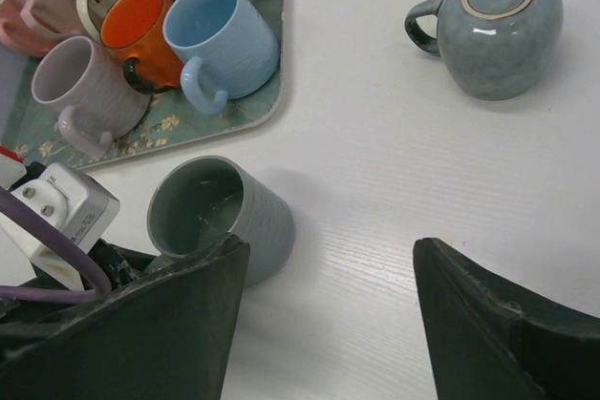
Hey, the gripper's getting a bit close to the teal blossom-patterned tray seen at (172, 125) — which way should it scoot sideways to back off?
Right
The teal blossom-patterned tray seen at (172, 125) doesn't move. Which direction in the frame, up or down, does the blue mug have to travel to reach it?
Down
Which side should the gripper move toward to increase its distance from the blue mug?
Right
